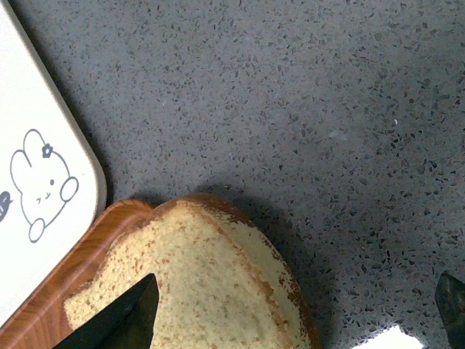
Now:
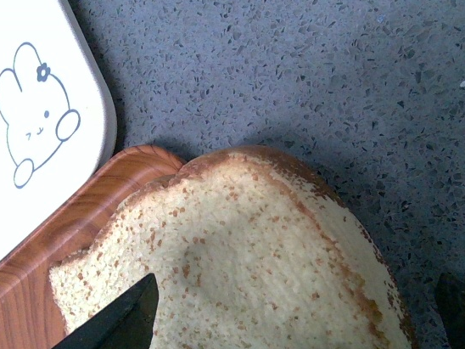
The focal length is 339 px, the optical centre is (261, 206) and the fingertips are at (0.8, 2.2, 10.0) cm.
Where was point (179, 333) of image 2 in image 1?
[160, 329]
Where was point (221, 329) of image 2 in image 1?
[185, 319]
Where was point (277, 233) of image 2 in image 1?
[209, 248]
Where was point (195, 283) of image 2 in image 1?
[166, 291]
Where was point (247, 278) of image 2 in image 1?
[197, 281]
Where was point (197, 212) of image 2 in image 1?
[162, 242]
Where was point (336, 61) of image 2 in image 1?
[251, 126]
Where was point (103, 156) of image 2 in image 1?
[97, 210]
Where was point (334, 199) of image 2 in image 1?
[245, 223]
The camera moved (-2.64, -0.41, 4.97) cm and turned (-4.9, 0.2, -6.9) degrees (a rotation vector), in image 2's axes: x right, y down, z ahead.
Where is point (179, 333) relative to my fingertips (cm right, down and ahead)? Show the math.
Match in image 1: (160, 329)
Lens distortion: small
With the camera's turn undone = (160, 329) rotated by (4.9, -0.2, 6.9) degrees = (149, 285)
Disparity in y = 285 − 333 = -48 px
Pixels from centre = 285 − 206 = 79 px
Depth = (focal length × move down − pixels from centre × move ahead) ÷ disparity = (339 × (-0.41) − 79 × 4.97) ÷ (-48) = (-138.99 − 392.63) ÷ (-48) = -531.62 ÷ (-48) = 11.1 cm
Right of the camera = (x − centre x) × depth ÷ focal length = (179 − 261) × 11.1 ÷ 339 = -2.7 cm
Down from the camera = (y − centre y) × depth ÷ focal length = (333 − 206) × 11.1 ÷ 339 = 4.2 cm
Offset = (right, down, depth) − fingertips = (-2.7, 4.2, 11.1) − (0.8, 2.2, 10.0) = (-3.5, 2.0, 1.1) cm
Between the fingers? no
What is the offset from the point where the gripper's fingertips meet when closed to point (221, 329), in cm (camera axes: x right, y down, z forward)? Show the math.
Match in image 1: (185, 319)
Lens distortion: small
With the camera's turn undone = (185, 319) rotated by (4.9, -0.2, 6.9) degrees = (175, 278)
Disparity in y = 278 − 329 = -51 px
Pixels from centre = 278 − 206 = 72 px
Depth = (focal length × move down − pixels from centre × move ahead) ÷ disparity = (339 × (-0.41) − 72 × 4.97) ÷ (-51) = (-138.99 − 357.84) ÷ (-51) = -496.83 ÷ (-51) = 9.7 cm
Right of the camera = (x − centre x) × depth ÷ focal length = (221 − 261) × 9.7 ÷ 339 = -1.1 cm
Down from the camera = (y − centre y) × depth ÷ focal length = (329 − 206) × 9.7 ÷ 339 = 3.5 cm
Offset = (right, down, depth) − fingertips = (-1.1, 3.5, 9.7) − (0.8, 2.2, 10.0) = (-1.9, 1.3, -0.3) cm
Between the fingers? maybe
